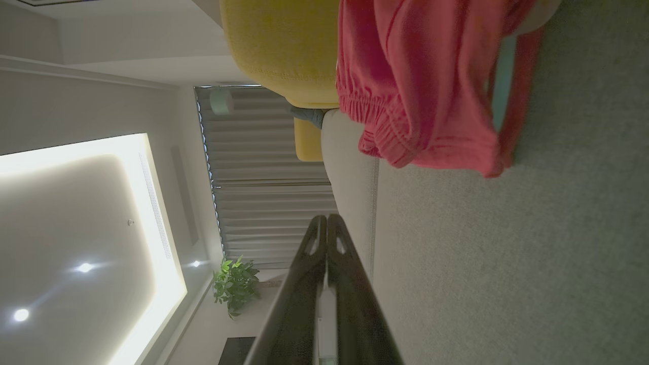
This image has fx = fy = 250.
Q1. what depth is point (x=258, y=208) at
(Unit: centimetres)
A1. 416

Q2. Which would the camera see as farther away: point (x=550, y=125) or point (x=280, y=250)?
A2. point (x=280, y=250)

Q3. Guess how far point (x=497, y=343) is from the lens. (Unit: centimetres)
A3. 16

